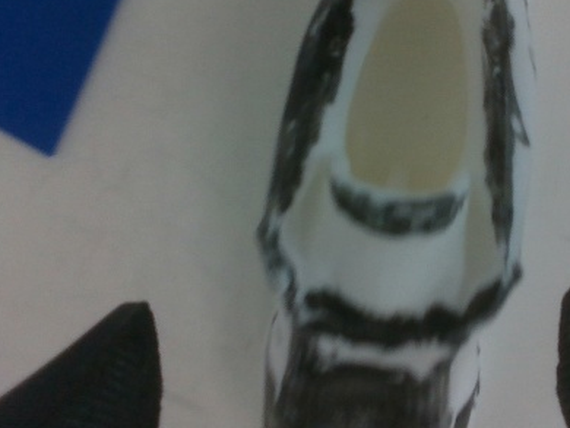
Query: How far apart sideways are the gripper tips and the shoe at (401,192), and in what direction (centimetres)?
Result: right: 0.6
Query: How far should I advance the hand so its fingertips are level with the shoe at (401,192) (centimetres)? Digits only.
Result: 1.3
Query: In the wrist cam, what up/down offset separates the end effector's pointing axis from the shoe at (401,192) (centimetres)?
Result: up: 2.3
